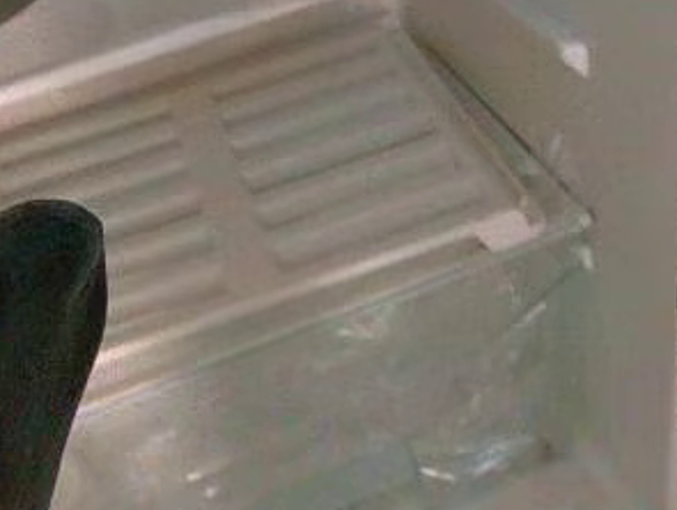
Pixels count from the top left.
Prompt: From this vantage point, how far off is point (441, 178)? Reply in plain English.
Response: Measured from the camera, point (441, 178) is 530 millimetres away.

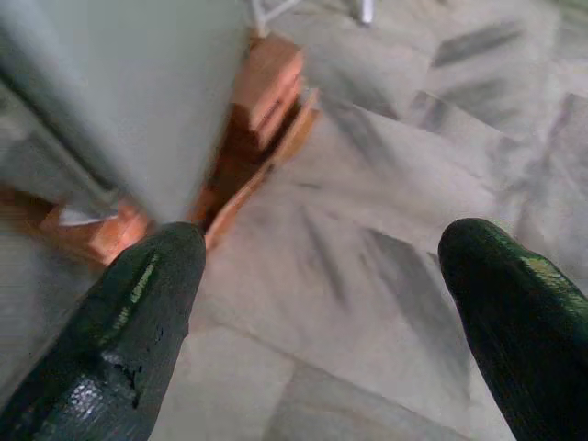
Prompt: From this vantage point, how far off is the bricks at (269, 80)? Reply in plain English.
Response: Measured from the camera, the bricks at (269, 80) is 767 millimetres away.

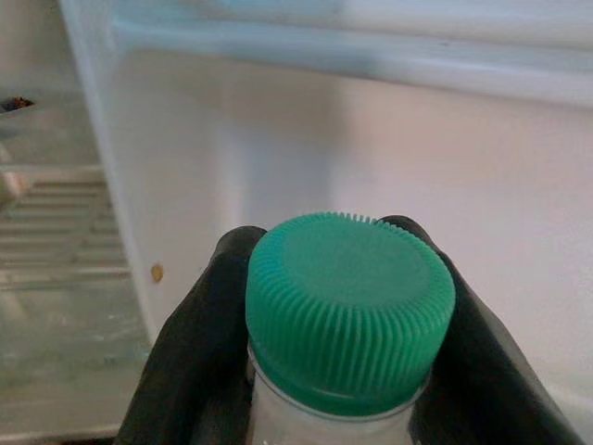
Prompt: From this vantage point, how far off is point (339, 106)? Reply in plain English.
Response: Measured from the camera, point (339, 106) is 183 millimetres away.

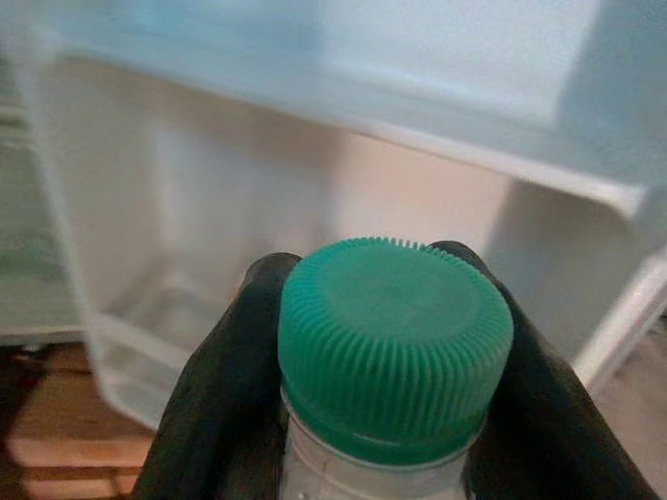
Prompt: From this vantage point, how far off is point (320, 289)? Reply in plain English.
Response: Measured from the camera, point (320, 289) is 62 millimetres away.

